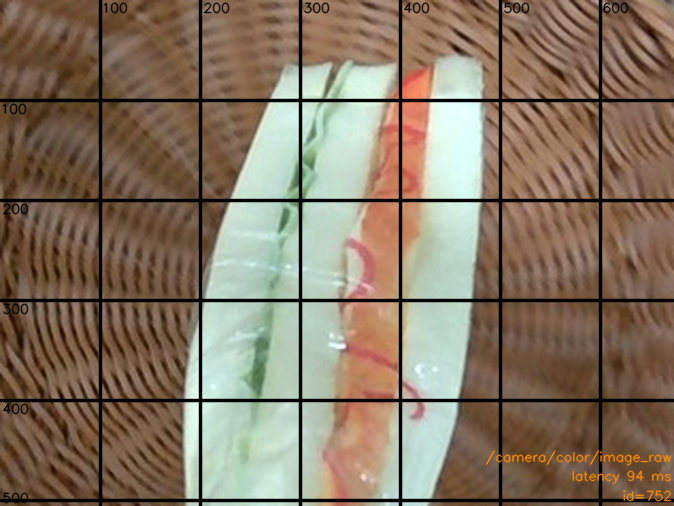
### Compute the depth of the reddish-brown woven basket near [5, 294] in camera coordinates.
30.0 cm

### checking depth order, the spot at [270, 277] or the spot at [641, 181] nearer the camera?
the spot at [270, 277]

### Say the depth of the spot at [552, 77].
26.7 cm

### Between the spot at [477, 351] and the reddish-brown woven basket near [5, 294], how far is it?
17.0 cm

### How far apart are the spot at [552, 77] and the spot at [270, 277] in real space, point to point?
15.3 cm

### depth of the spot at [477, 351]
28.6 cm

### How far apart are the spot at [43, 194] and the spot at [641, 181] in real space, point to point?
20.1 cm

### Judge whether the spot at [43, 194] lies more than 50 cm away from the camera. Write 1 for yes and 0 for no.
0

